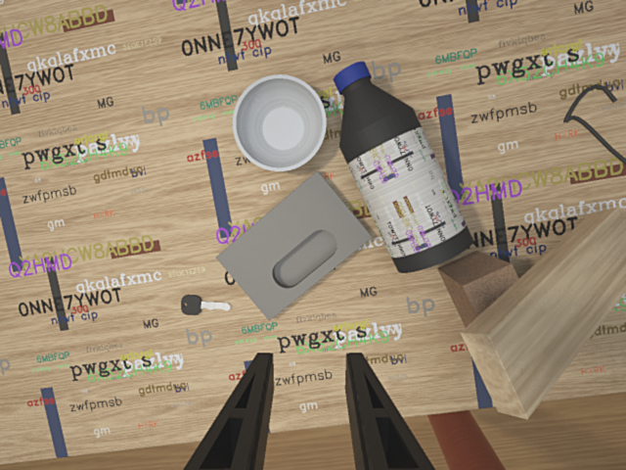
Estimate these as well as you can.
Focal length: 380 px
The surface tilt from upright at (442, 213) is 65 degrees.
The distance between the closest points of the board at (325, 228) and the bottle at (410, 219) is 0.5 inches.
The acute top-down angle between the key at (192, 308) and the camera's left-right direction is 2 degrees.
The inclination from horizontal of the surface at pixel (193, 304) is 0 degrees.
